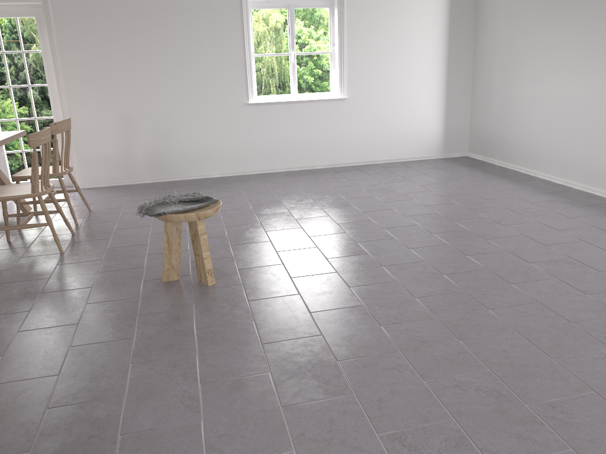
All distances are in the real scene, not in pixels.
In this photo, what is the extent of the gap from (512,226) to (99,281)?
306 centimetres

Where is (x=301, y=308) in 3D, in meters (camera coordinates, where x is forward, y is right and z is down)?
(2.88, -0.01, 0.45)

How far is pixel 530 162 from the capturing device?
5.83 metres

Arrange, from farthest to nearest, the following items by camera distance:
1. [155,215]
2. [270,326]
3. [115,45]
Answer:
1. [115,45]
2. [155,215]
3. [270,326]

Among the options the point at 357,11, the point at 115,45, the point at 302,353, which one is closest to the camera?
the point at 302,353

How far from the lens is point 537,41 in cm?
552

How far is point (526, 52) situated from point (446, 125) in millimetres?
1430

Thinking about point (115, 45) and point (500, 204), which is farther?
point (115, 45)

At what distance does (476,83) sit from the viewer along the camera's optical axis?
672 centimetres

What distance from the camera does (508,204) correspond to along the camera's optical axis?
15.5 feet

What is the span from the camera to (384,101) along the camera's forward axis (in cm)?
662

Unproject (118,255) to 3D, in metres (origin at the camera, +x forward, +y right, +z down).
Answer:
(3.82, -1.35, 0.21)

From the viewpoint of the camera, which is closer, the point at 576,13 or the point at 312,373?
the point at 312,373

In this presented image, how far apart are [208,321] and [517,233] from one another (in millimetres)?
2466

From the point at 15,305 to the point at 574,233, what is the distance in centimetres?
381

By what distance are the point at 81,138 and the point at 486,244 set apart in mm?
4534

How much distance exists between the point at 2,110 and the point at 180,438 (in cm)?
533

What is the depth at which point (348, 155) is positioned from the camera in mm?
6710

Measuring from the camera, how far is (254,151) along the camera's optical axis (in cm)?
642

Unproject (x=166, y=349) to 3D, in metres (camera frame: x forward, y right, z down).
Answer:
(2.52, -0.65, 0.59)

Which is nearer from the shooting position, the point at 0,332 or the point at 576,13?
the point at 0,332

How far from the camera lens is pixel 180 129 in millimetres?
6151

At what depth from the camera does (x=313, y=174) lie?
248 inches
